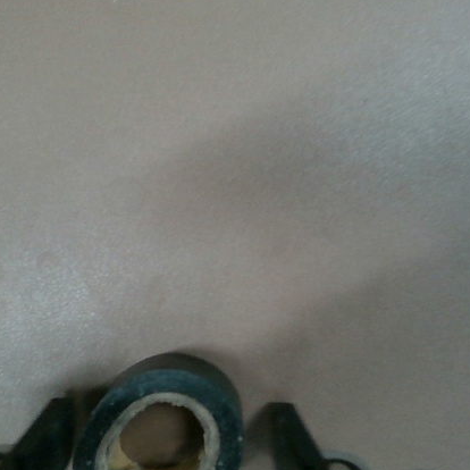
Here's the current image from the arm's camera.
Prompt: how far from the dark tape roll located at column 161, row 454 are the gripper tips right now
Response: I estimate 1.8cm.

